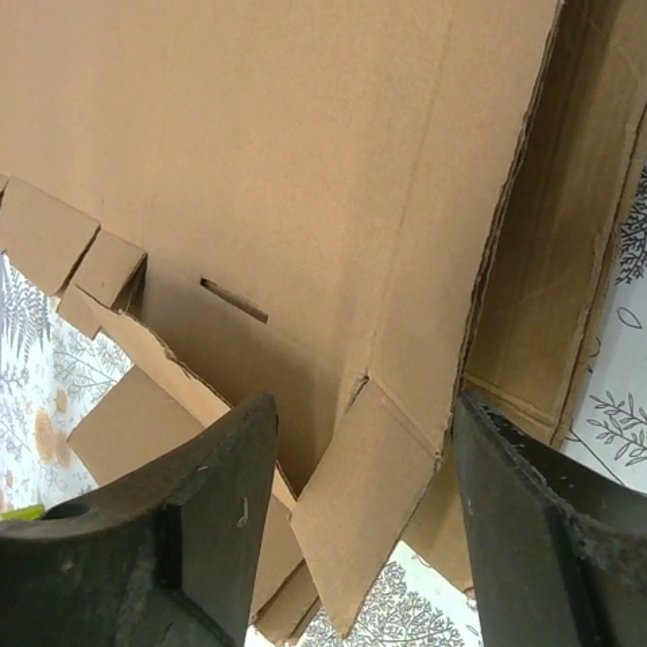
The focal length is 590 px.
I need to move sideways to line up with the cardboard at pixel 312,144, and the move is 2.0 centimetres to the left.
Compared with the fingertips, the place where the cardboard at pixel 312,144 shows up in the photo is higher.
